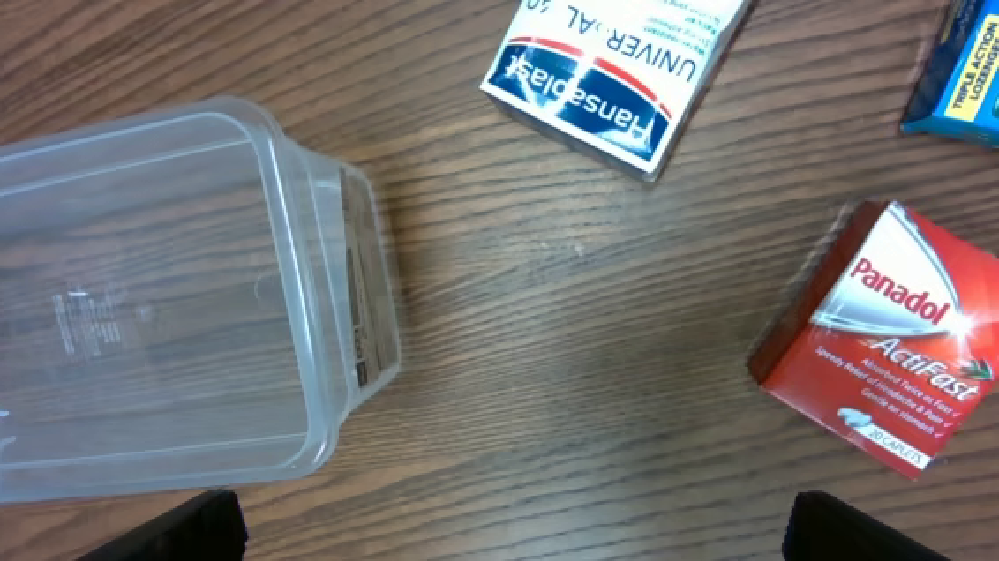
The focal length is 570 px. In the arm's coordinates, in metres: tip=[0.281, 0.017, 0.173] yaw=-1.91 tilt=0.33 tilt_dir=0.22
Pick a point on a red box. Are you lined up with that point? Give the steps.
Red box: pixel (909, 325)
Spot straight below the gripper: (577, 332)
Gap right in the picture: about 0.128 m
Gap up in the picture: about 0.014 m
Picture right, in the arm's axes = (cos(yaw), sin(yaw)) = (cos(-1.91), sin(-1.91)) = (-0.333, -0.943)
Picture up, in the arm's axes = (-sin(yaw), cos(yaw)) = (0.943, -0.333)
Move = gap right * picture right + gap up * picture up = 0.128 * (-0.333, -0.943) + 0.014 * (0.943, -0.333) = (-0.029, -0.125) m
Target = tip + move = (0.281, 0.017) + (-0.029, -0.125) = (0.252, -0.108) m
Distance to move = sqrt((-0.029)^2 + (-0.125)^2) = 0.128 m
Lined up (within 0.02 m)? 0.128 >= 0.02, so no
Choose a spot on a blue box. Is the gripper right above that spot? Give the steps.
Blue box: pixel (996, 90)
Spot straight below the gripper: (577, 332)
Gap right in the picture: about 0.148 m
Gap up in the picture: about 0.099 m
Picture right, in the arm's axes = (cos(yaw), sin(yaw)) = (cos(-1.91), sin(-1.91)) = (-0.333, -0.943)
Picture up, in the arm's axes = (-sin(yaw), cos(yaw)) = (0.943, -0.333)
Move = gap right * picture right + gap up * picture up = 0.148 * (-0.333, -0.943) + 0.099 * (0.943, -0.333) = (0.044, -0.173) m
Target = tip + move = (0.281, 0.017) + (0.044, -0.173) = (0.325, -0.156) m
Distance to move = sqrt(0.044^2 + (-0.173)^2) = 0.179 m
Lined up (within 0.02 m)? 0.179 >= 0.02, so no
